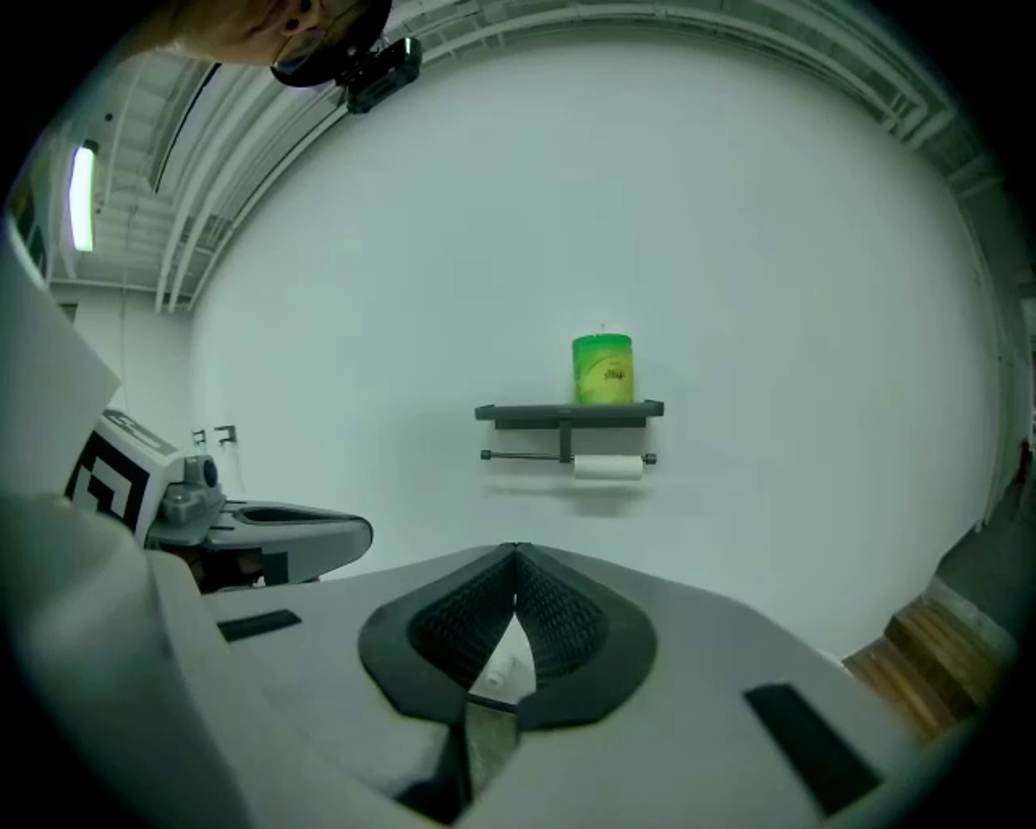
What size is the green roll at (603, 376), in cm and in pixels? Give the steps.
Physical size ≈ 10.1 cm
Edges: (603, 334), (603, 403)
Apparent size = 403 − 334 = 69 px
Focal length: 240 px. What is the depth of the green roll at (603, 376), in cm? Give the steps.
Distance from the camera = focal length × physical size / apparent size = 240 × 10.1 / 69 = 35.1 cm
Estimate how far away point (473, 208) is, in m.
0.466
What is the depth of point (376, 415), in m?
0.570
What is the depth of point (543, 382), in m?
0.454
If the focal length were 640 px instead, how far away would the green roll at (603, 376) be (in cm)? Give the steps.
Distance from the camera = focal length × physical size / apparent size = 640 × 10.1 / 69 = 93.7 cm
